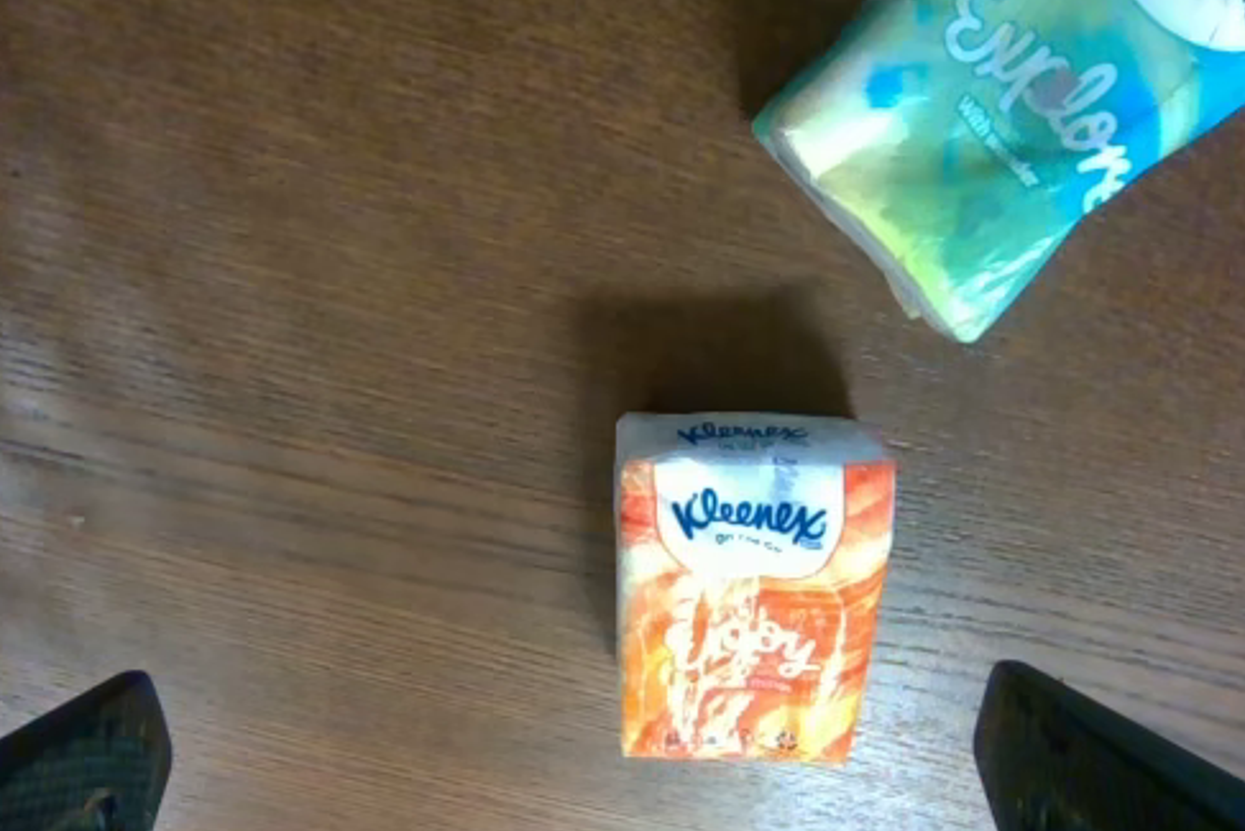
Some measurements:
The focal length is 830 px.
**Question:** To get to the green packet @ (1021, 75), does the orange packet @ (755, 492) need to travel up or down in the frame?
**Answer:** up

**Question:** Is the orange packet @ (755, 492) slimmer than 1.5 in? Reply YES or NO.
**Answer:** NO

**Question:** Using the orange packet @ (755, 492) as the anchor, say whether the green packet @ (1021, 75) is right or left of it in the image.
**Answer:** right

